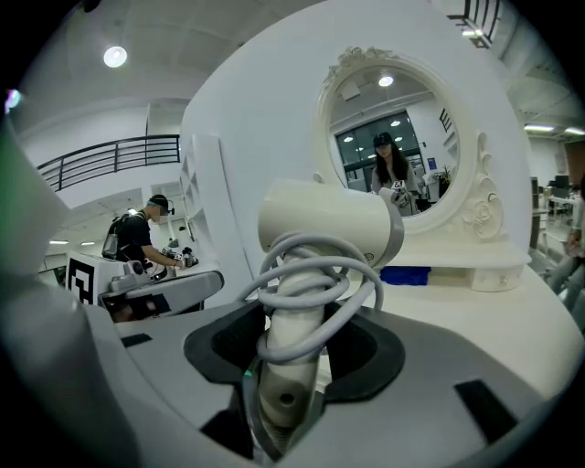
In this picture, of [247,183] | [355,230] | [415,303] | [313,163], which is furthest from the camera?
[247,183]

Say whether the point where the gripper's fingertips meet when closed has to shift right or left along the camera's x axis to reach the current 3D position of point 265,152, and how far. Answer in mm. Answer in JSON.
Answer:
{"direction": "left", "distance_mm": 153}

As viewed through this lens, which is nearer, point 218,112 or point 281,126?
point 281,126

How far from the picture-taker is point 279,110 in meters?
0.563

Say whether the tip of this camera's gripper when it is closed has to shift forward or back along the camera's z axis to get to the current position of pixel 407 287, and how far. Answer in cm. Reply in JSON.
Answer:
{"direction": "forward", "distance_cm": 22.7}

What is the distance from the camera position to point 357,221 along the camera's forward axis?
0.101m

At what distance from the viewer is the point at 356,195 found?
0.353ft

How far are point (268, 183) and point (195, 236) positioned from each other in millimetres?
1356

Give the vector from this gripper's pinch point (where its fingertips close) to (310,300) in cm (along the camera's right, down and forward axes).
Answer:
(1.7, -1.2, -2.6)

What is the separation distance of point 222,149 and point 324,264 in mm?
1387

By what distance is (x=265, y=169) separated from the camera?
75.6cm

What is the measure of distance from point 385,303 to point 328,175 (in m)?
0.468

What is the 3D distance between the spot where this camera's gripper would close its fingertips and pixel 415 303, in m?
0.392

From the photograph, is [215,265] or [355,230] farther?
[215,265]

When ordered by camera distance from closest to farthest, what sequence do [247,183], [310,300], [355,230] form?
[310,300] → [355,230] → [247,183]

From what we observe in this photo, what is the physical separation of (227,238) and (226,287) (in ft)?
1.372

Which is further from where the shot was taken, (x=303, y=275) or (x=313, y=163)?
(x=313, y=163)

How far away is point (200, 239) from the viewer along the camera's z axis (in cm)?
146.4

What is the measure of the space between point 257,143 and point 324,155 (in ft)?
1.585

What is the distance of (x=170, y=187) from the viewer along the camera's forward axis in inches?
96.62

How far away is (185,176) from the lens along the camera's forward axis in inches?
51.53

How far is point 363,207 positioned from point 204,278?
0.547 ft

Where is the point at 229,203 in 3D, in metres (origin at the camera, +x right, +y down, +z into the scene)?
(-0.572, -0.268, 1.160)

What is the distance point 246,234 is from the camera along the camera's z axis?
1.121 metres

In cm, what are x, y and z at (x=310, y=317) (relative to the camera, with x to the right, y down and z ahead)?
(1.1, 5.6, 8.3)

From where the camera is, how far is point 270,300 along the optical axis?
8.1cm

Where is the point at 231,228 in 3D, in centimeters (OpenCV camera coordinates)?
(-54.3, -3.7, 115.1)
